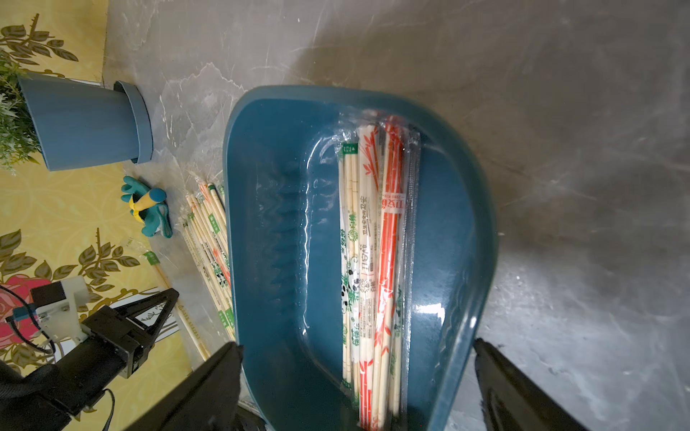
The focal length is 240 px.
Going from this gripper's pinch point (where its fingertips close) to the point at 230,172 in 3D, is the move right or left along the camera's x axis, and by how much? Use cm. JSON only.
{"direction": "left", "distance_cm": 8.0}

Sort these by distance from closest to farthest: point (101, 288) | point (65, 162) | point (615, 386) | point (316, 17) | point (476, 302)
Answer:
point (476, 302) < point (615, 386) < point (316, 17) < point (65, 162) < point (101, 288)

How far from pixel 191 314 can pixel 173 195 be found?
0.795 ft

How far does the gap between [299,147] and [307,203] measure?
46 mm

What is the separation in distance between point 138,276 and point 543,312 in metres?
0.794

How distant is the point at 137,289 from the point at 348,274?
685 millimetres

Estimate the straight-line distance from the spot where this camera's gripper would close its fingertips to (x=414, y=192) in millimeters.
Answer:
92

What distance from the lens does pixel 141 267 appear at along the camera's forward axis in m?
0.610

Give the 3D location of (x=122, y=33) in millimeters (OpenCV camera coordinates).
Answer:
(-386, -291, 412)

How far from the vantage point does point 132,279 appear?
23.48 inches

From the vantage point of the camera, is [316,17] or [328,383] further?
[328,383]

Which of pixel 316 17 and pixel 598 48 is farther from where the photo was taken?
pixel 316 17

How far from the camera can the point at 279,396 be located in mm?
215

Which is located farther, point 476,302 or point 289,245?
point 289,245

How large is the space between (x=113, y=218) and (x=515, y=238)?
79.2 cm

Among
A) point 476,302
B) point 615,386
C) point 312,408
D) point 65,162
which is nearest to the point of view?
point 476,302

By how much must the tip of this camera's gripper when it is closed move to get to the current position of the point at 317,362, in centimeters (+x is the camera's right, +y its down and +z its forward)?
(-3.2, 8.7, 14.8)

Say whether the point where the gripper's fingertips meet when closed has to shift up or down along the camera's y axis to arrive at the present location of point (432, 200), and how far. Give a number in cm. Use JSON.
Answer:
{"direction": "up", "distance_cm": 5.9}

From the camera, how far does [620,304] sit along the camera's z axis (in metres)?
0.107

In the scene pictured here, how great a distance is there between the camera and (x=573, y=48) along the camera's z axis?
10.0 centimetres

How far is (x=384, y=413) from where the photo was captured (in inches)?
7.35

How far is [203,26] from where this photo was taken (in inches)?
10.28

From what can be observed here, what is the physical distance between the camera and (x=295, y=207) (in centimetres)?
20.8

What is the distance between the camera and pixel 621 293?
0.350 ft

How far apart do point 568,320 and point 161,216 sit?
57.7 centimetres

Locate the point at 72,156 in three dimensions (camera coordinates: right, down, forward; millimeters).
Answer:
(-414, -84, 362)

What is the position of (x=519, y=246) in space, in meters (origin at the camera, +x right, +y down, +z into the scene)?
(0.089, 0.015, 0.126)
